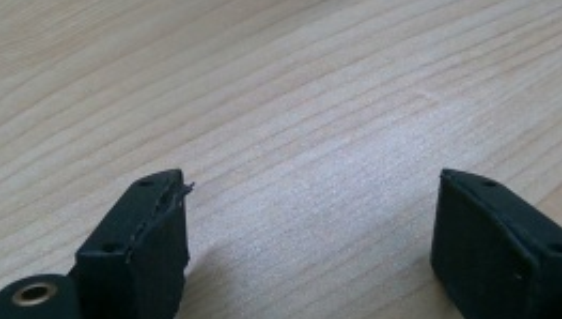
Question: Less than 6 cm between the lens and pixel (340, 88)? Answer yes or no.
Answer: no

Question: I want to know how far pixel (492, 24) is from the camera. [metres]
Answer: 0.149 m.

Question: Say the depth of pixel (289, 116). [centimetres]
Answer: It's about 13.2 cm away.

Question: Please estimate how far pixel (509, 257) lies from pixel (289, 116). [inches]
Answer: It comes to 2.9 in.

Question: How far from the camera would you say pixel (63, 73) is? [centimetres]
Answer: Estimated at 14.5 cm.

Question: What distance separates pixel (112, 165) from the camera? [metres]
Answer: Pixel (112, 165) sits about 0.125 m away.

